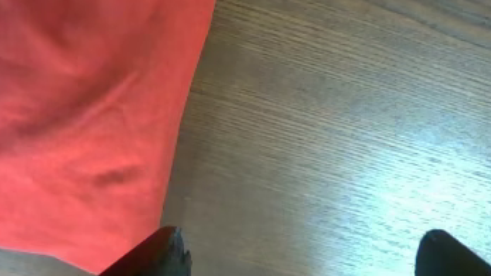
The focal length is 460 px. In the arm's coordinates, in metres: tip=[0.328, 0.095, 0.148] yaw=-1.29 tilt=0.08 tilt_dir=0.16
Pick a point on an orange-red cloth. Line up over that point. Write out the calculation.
Orange-red cloth: pixel (31, 14)
Going straight down, the gripper lands at: (299, 45)
Offset right in the image ~ -0.134 m
Offset up in the image ~ 0.019 m
Image right, in the arm's axes = (cos(yaw), sin(yaw)) = (cos(-1.29), sin(-1.29)) = (0.277, -0.961)
Image up, in the arm's axes = (-sin(yaw), cos(yaw)) = (0.961, 0.277)
Move = offset right * image right + offset up * image up = -0.134 * (0.277, -0.961) + 0.019 * (0.961, 0.277) = (-0.019, 0.134) m
Goal = tip + move = (0.328, 0.095) + (-0.019, 0.134) = (0.309, 0.229) m
Distance to move = sqrt((-0.019)**2 + 0.134**2) = 0.135 m
Already lined up (within 0.02 m)? 0.135 >= 0.02, so no
